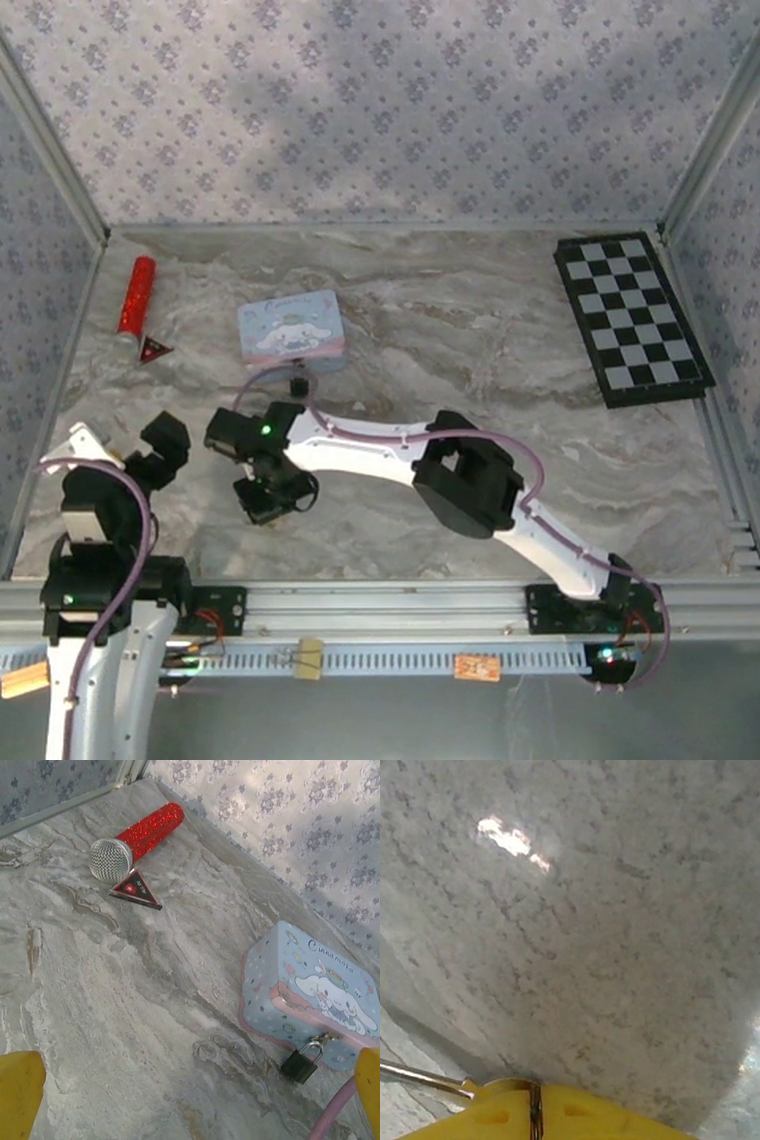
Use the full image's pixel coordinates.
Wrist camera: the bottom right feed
**Need depth of pixel (533,930) from the camera. Tell me briefly.**
I'd estimate 3.1 inches.

**How far does pixel (602,1018) lie from the point of view of this shot? Tell me briefly.**
3.3 inches, roughly.

**Could you estimate how far the key seen at (406,1073) is from the camera? Tell me briefly.**
The key seen at (406,1073) sits about 4.1 inches away.

**What's the depth of pixel (706,1016) in this frame? Tell me briefly.**
Somewhere near 3.1 inches.

**please estimate depth for pixel (567,1074)
Tell me briefly.**
It's 3.6 inches away.

